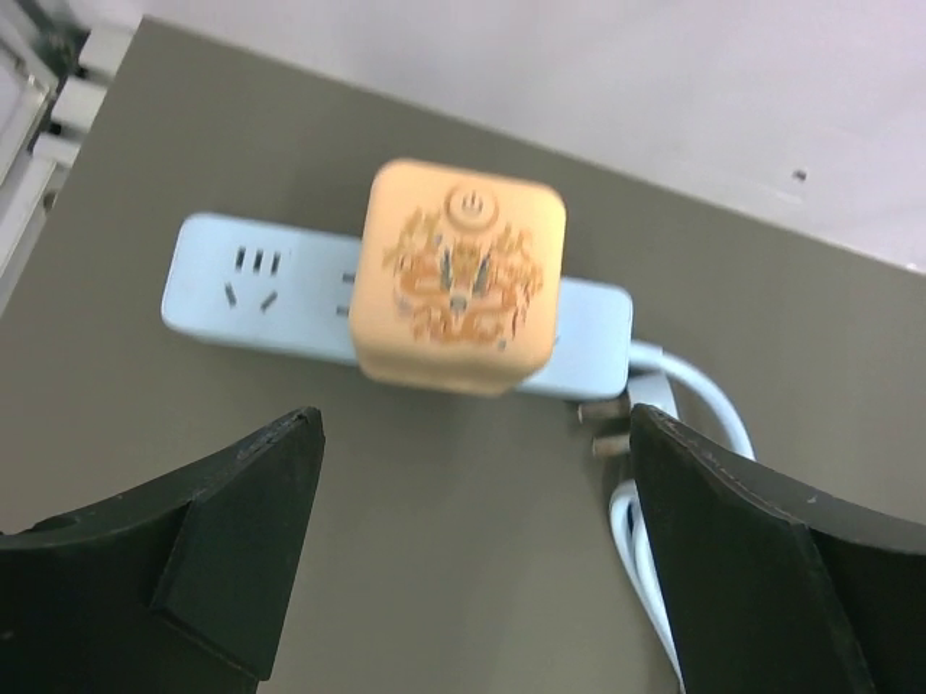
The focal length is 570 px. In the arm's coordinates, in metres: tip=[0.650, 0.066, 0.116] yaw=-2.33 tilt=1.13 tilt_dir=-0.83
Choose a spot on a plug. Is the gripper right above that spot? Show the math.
Plug: pixel (460, 276)
Going straight down, the gripper lands at: (442, 447)
Gap right in the image ≈ -0.005 m (measured in the arm's xy plane; from this camera angle, the point appears right of the landing spot)
Gap up in the image ≈ 0.040 m
Image right, in the arm's axes = (cos(yaw), sin(yaw)) = (cos(-2.33), sin(-2.33)) = (-0.688, -0.725)
Image up, in the arm's axes = (-sin(yaw), cos(yaw)) = (0.725, -0.688)
Move = gap right × image right + gap up × image up = -0.005 × (-0.688, -0.725) + 0.040 × (0.725, -0.688) = (0.032, -0.024) m
Target = tip + move = (0.650, 0.066) + (0.032, -0.024) = (0.682, 0.042) m
Distance to move = √(0.032² + (-0.024)²) = 0.040 m
Lined up (within 0.02 m)? 0.040 ≥ 0.02, so no
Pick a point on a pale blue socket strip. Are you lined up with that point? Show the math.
Pale blue socket strip: pixel (253, 284)
Going straight down, the gripper lands at: (442, 447)
Gap right in the image ≈ -0.074 m
Gap up in the image ≈ 0.056 m
Image right, in the arm's axes = (cos(yaw), sin(yaw)) = (cos(-2.33), sin(-2.33)) = (-0.688, -0.725)
Image up, in the arm's axes = (-sin(yaw), cos(yaw)) = (0.725, -0.688)
Move = gap right × image right + gap up × image up = -0.074 × (-0.688, -0.725) + 0.056 × (0.725, -0.688) = (0.092, 0.015) m
Target = tip + move = (0.650, 0.066) + (0.092, 0.015) = (0.742, 0.081) m
Distance to move = √(0.092² + 0.015²) = 0.093 m
Lined up (within 0.02 m)? 0.093 ≥ 0.02, so no
